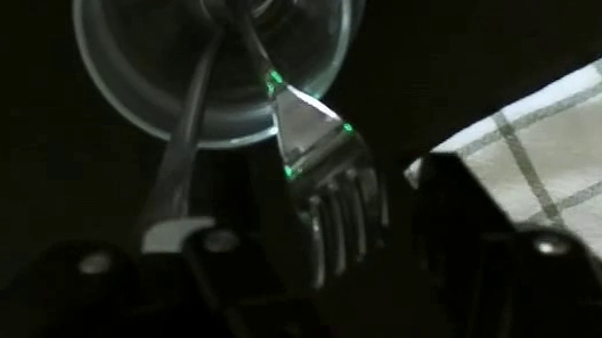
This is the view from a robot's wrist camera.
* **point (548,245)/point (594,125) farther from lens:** Point (594,125)
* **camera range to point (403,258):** 347 mm
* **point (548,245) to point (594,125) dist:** 199 mm
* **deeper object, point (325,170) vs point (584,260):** Point (325,170)
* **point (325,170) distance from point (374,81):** 138 mm
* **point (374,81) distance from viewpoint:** 323 mm
